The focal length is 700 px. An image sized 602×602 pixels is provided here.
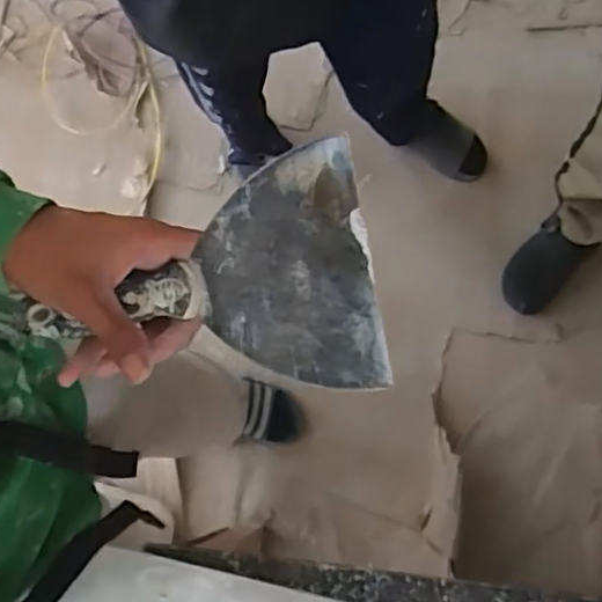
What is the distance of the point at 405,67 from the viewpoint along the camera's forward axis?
41.12 inches

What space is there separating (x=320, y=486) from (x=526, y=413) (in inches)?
16.29

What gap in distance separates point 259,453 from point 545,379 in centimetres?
56.8

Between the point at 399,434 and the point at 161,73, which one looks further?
the point at 161,73

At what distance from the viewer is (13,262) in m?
0.384

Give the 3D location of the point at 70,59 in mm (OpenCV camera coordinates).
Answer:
(-504, -528, 1528)

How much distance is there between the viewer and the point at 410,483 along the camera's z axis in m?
1.288

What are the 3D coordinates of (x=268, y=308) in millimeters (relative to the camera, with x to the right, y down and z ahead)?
(-19, 4, 406)

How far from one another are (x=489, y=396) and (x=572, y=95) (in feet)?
2.090

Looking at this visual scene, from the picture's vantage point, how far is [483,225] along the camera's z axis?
142.5 cm

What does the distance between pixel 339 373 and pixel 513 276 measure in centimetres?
108.2

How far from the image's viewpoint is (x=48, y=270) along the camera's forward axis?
382 millimetres

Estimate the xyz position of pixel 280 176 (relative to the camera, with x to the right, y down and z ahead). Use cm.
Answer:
(-1.2, -7.3, 40.9)

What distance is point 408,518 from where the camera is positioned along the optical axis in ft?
4.192

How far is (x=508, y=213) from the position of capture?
4.657 ft

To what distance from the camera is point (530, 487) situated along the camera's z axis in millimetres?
1307

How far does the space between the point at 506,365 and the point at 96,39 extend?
1.131m

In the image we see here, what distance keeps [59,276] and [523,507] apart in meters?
1.130

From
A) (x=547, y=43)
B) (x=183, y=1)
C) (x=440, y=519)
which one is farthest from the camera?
(x=547, y=43)

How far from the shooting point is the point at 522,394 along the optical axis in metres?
1.354

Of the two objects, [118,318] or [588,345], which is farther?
[588,345]

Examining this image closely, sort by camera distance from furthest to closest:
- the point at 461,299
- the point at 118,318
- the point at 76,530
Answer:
the point at 461,299 → the point at 76,530 → the point at 118,318

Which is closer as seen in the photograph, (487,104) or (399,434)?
(399,434)
